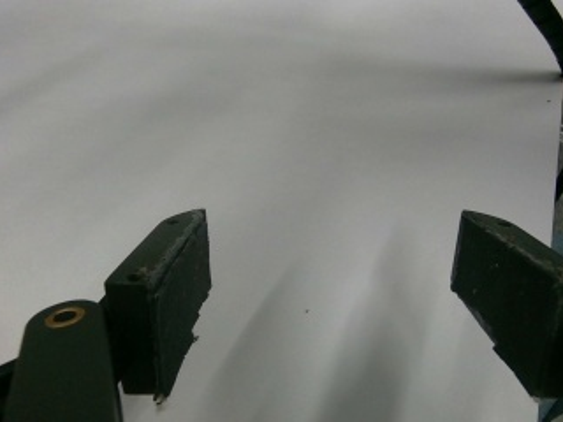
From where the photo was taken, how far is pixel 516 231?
3.28 inches

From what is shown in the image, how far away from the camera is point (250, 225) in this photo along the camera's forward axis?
0.153 meters

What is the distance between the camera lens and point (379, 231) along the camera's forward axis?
152 millimetres

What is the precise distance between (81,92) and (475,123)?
0.667ft

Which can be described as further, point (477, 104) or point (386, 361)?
point (477, 104)

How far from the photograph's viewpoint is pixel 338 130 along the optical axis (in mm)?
186

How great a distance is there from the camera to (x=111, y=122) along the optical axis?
18.7 cm

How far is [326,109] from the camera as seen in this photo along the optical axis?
19.5cm

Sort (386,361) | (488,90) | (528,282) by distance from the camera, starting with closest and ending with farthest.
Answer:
(528,282), (386,361), (488,90)

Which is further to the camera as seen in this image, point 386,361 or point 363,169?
point 363,169

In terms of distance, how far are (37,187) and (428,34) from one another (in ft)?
0.778

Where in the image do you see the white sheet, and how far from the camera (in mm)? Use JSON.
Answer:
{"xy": [278, 115], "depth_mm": 192}

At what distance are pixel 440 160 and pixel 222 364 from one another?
0.426 ft

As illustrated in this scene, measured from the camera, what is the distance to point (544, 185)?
16.8 centimetres

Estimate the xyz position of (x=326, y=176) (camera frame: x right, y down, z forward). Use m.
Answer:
(0.020, -0.015, 0.168)

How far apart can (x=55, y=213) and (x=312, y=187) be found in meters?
0.104

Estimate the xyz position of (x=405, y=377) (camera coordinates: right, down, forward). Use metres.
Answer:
(0.039, 0.053, 0.119)

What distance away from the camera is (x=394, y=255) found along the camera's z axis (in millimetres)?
145
